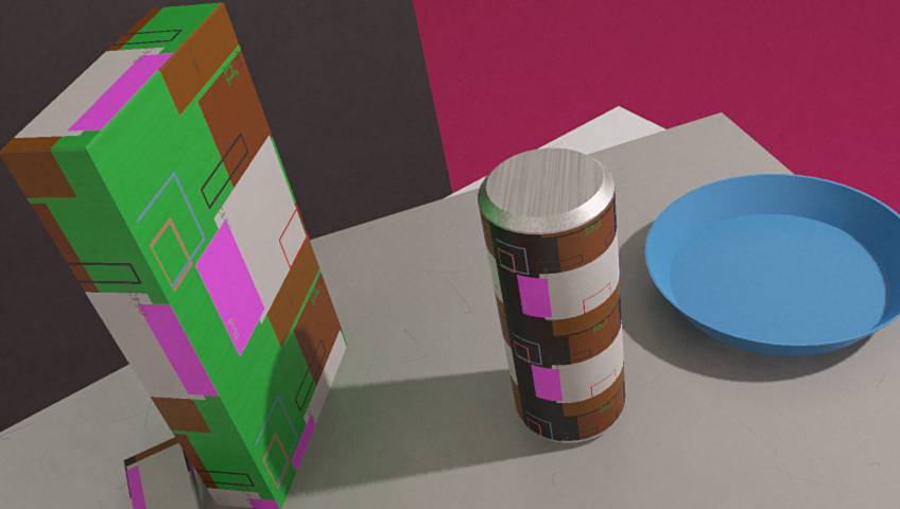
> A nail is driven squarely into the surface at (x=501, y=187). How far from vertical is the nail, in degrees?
0 deg
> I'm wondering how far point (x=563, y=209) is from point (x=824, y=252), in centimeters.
22cm
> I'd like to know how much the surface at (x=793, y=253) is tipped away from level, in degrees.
0 deg
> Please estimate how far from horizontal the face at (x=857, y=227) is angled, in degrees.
59 deg
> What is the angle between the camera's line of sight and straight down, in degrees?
51 deg
